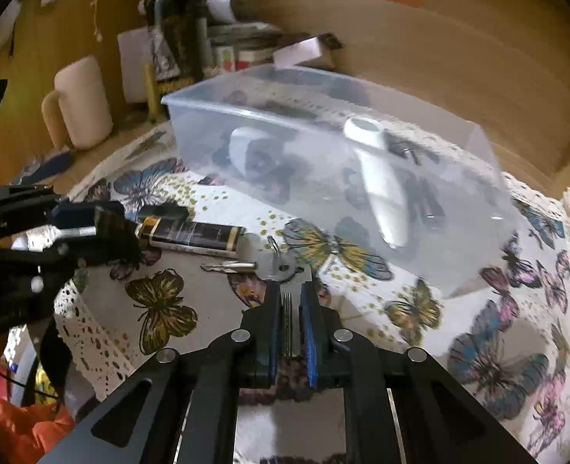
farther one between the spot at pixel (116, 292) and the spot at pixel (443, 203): The spot at pixel (116, 292).
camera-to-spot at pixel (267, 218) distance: 7 inches.
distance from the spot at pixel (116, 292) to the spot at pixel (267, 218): 5 inches.
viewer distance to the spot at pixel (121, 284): 5 inches.
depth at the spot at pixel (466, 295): 5 inches.
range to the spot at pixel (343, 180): 5 inches.
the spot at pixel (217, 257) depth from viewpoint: 6 inches.
